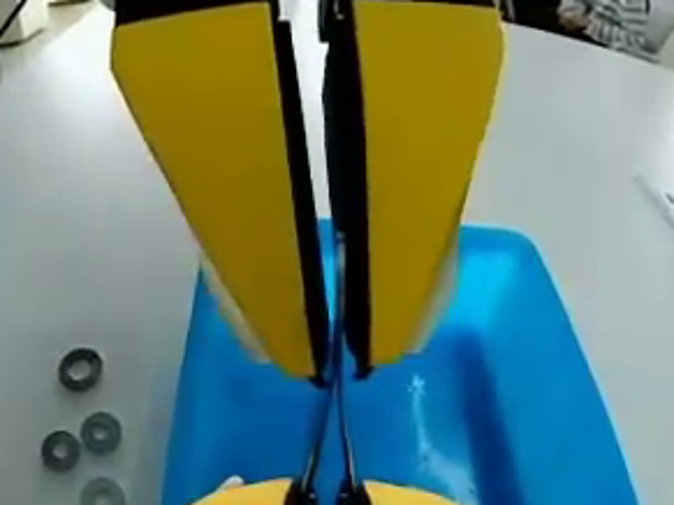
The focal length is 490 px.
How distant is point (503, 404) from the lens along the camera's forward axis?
173mm

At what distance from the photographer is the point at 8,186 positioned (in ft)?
0.841

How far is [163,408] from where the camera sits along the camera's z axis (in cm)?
16.6

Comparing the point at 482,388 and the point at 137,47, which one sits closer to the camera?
the point at 137,47

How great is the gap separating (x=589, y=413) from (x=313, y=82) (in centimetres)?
34.7

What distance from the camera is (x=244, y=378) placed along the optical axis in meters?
0.178

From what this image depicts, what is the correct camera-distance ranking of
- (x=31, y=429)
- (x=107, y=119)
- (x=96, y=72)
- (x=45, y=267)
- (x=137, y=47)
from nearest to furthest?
(x=137, y=47), (x=31, y=429), (x=45, y=267), (x=107, y=119), (x=96, y=72)

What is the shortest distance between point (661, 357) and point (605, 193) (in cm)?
15.2

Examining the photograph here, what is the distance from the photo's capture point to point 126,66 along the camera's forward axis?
5.3 cm

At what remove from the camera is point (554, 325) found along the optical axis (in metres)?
0.153

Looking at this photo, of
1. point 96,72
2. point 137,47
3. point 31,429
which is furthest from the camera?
point 96,72

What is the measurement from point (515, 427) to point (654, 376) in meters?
0.098

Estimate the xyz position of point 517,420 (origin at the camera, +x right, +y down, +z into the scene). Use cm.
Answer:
(6.6, 6.1, 16.2)

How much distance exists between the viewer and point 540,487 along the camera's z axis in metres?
0.139

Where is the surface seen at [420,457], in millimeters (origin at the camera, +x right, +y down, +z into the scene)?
(30, 72, 161)

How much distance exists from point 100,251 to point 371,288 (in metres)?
0.204

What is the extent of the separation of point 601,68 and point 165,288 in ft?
2.143

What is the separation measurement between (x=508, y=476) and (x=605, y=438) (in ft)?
0.158

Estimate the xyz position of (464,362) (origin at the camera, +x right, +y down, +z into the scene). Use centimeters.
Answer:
(5.2, 4.5, 19.3)

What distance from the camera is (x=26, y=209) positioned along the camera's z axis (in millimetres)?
241

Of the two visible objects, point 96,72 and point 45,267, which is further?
point 96,72

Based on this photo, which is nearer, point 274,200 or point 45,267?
point 274,200

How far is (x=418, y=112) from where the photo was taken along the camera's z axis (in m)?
0.058
